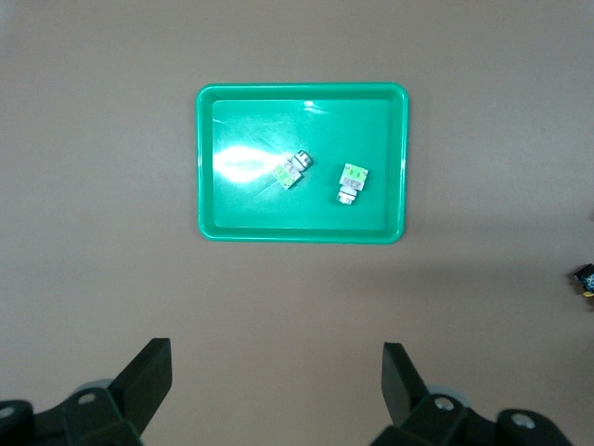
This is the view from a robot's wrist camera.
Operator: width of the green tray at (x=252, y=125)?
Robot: Approximately 33.4 cm.
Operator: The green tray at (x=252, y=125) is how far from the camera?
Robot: Approximately 59.8 cm.
